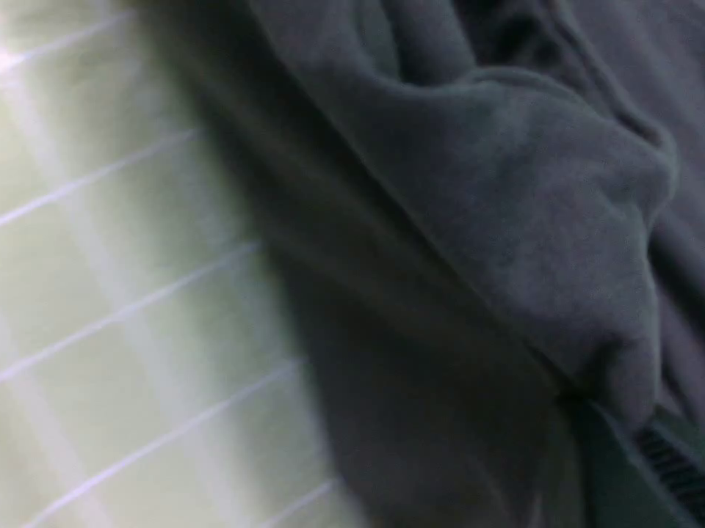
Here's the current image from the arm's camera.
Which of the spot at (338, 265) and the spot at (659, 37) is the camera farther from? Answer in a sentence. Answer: It's the spot at (659, 37).
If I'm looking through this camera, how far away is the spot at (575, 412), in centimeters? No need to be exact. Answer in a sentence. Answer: That's 10 cm.
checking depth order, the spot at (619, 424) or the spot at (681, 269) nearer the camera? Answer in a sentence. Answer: The spot at (619, 424) is the nearer one.
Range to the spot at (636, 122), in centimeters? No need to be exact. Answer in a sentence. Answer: The spot at (636, 122) sits about 28 cm away.
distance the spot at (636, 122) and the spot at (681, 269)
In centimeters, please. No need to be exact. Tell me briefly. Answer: Roughly 7 cm in a straight line.
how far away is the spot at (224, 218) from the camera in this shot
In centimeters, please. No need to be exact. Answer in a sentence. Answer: The depth is 25 cm.
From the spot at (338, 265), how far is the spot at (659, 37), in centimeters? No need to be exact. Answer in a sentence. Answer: I'd say 18 cm.
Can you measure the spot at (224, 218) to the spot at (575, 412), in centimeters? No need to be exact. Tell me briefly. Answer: About 17 cm apart.
